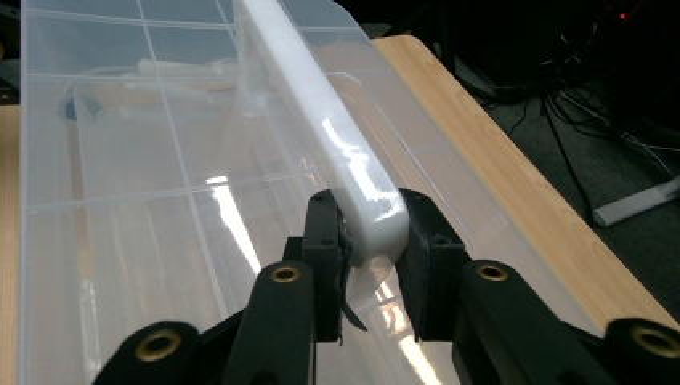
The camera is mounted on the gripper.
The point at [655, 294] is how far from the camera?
112.2 centimetres
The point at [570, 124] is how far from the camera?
154.8 centimetres
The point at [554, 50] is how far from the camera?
141.3 centimetres
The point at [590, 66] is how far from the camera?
164.2 centimetres
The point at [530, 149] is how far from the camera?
141.8 centimetres
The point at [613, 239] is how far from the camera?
122.2 centimetres
